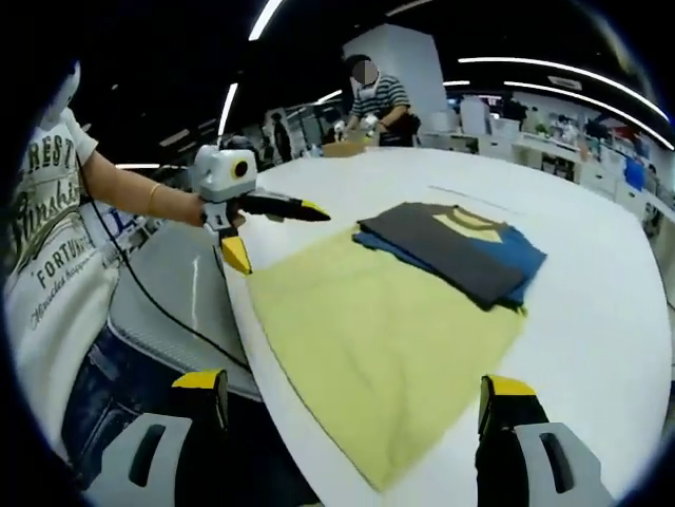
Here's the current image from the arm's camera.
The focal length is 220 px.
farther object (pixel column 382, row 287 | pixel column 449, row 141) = pixel column 449, row 141
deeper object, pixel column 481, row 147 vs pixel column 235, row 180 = pixel column 481, row 147
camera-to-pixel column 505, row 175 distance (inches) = 23.2
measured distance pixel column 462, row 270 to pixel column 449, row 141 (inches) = 121.0
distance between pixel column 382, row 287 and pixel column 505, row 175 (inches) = 26.9
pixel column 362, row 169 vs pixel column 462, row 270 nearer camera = pixel column 462, row 270
